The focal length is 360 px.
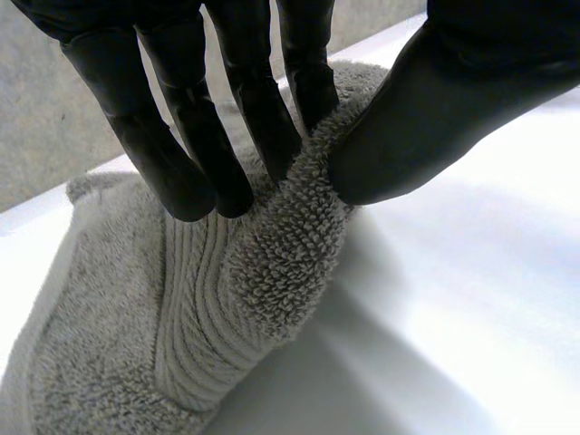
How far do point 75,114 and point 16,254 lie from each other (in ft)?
0.99

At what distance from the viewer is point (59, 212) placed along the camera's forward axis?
0.52 m

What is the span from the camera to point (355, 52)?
765 millimetres

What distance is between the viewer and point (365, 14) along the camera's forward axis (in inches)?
33.07

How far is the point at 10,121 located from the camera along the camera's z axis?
1.939ft

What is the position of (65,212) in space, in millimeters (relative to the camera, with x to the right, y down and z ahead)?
(-328, -11, 515)

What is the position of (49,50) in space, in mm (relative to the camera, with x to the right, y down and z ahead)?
(-400, -282, 584)

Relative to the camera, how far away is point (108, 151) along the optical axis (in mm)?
677

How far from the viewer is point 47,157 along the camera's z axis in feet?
2.08

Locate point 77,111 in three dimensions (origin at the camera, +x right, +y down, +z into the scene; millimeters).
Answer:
(-382, -196, 631)

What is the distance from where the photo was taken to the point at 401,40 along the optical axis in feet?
2.41

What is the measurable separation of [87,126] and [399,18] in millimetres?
765

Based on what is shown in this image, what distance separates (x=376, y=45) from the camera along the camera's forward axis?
753mm

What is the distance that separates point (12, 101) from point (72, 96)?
0.290 feet

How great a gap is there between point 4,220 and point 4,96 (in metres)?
0.20

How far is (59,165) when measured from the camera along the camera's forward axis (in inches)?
25.39

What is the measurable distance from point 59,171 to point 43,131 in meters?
0.07
